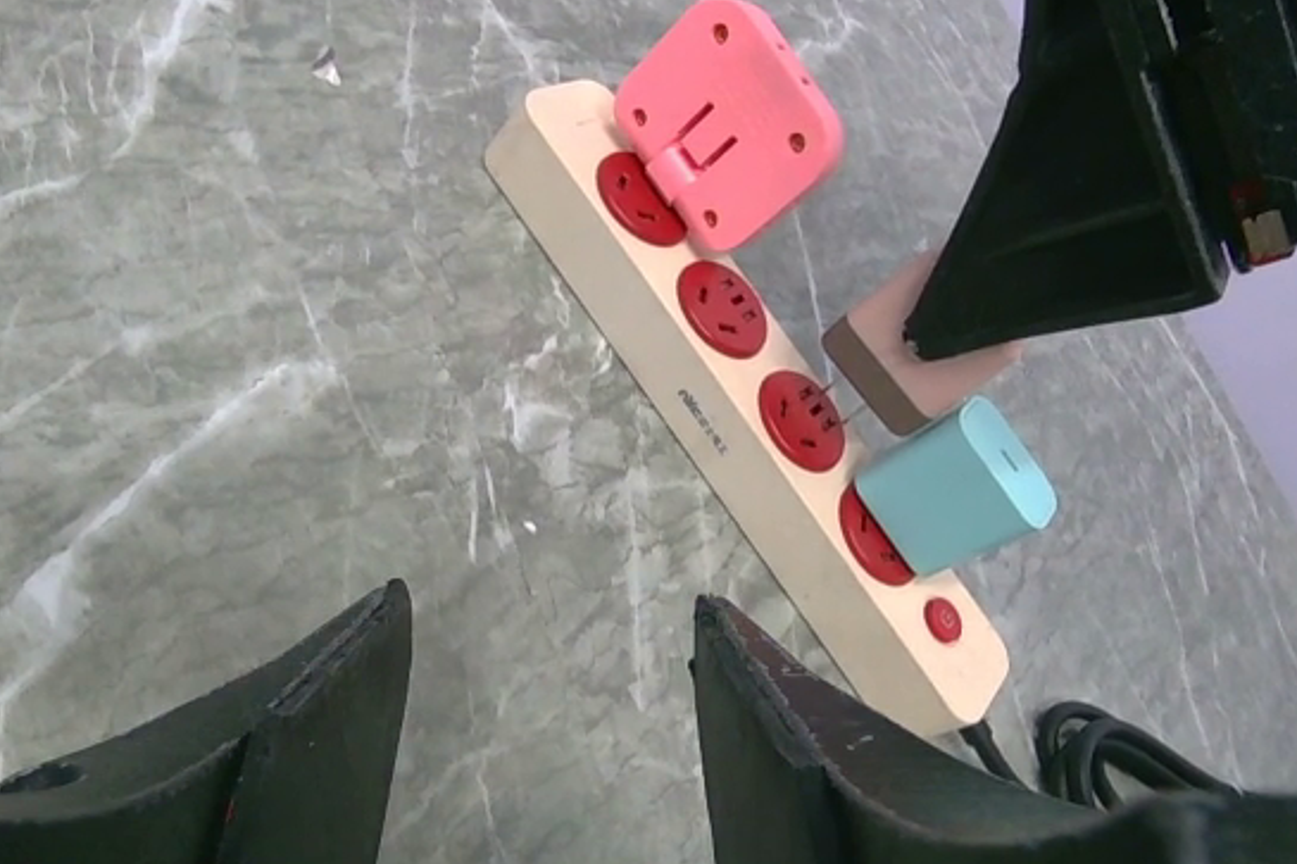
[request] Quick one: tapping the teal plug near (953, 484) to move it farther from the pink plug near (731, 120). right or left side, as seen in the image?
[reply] left
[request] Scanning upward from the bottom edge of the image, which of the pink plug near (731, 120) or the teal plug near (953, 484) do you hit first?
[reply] the teal plug
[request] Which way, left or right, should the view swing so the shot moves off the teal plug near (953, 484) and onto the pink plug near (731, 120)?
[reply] left
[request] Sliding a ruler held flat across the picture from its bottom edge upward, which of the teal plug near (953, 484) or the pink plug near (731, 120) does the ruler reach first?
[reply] the teal plug
